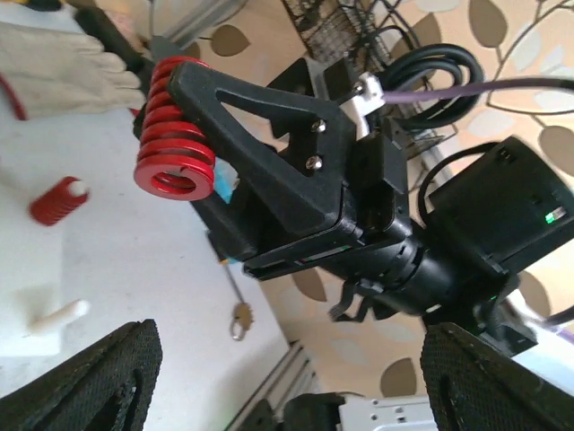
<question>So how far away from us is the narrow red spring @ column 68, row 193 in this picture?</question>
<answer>12.9 inches</answer>
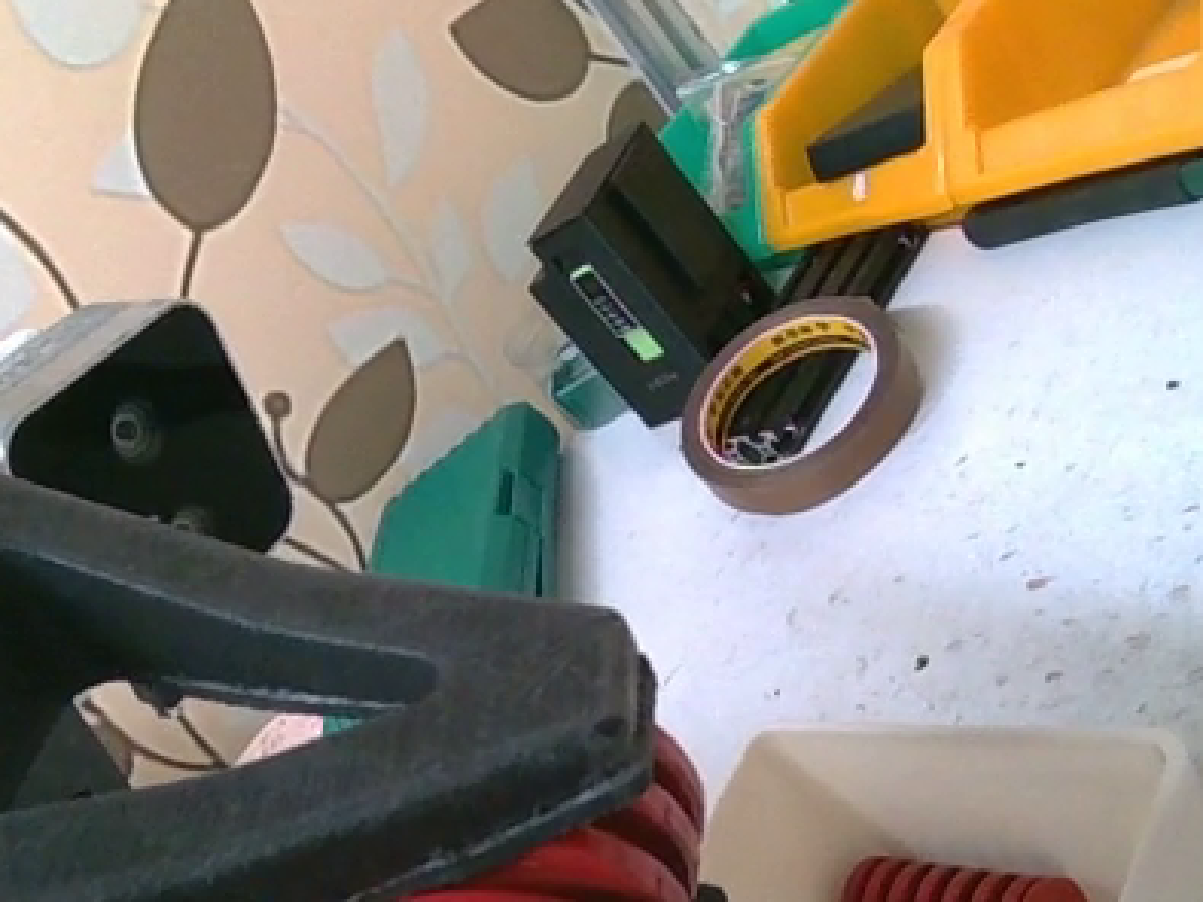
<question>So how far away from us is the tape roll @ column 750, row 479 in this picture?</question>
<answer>19.1 inches</answer>
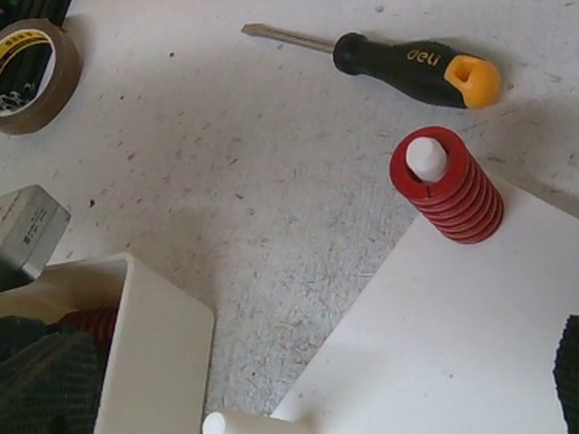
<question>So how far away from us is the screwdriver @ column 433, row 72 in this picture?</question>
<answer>11.4 inches</answer>
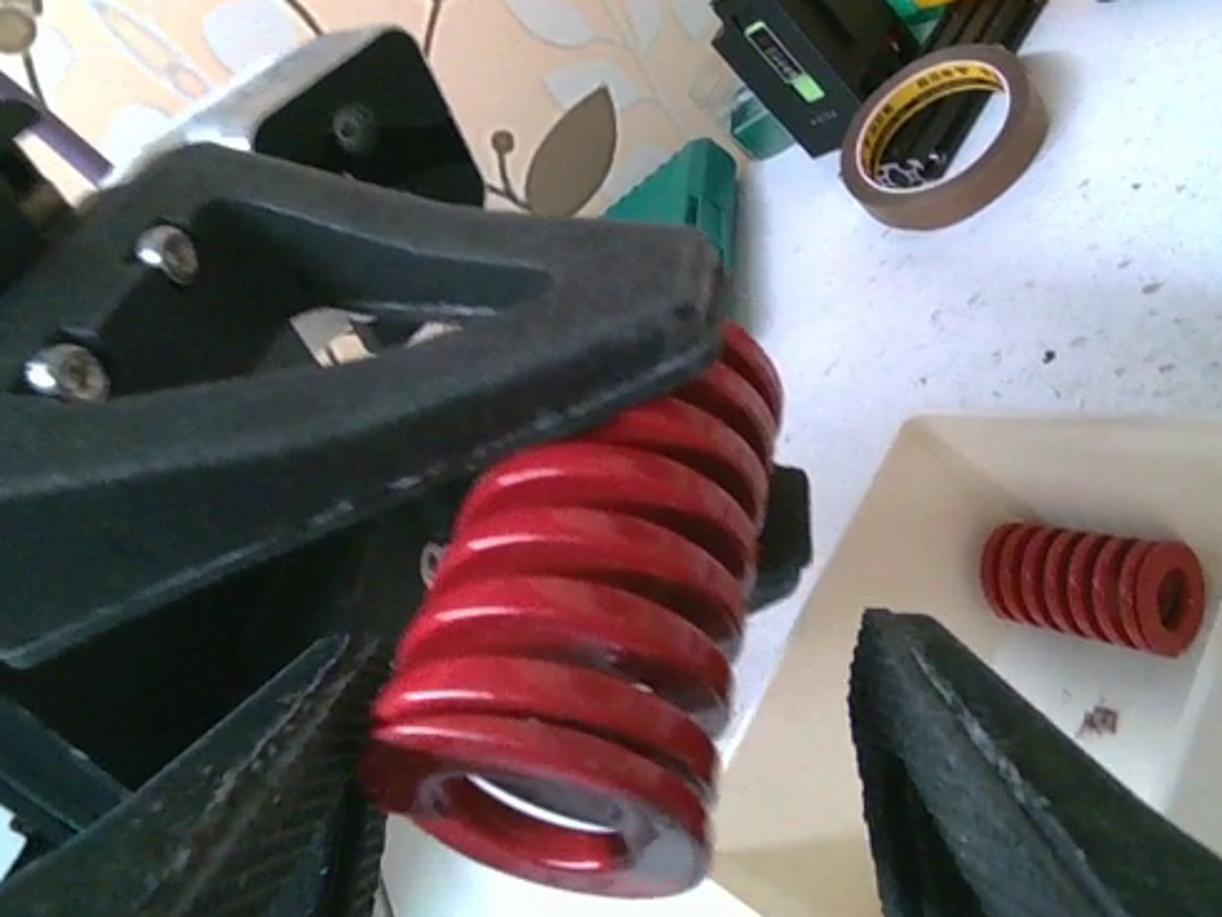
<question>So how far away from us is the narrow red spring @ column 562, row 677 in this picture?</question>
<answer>3.1 inches</answer>
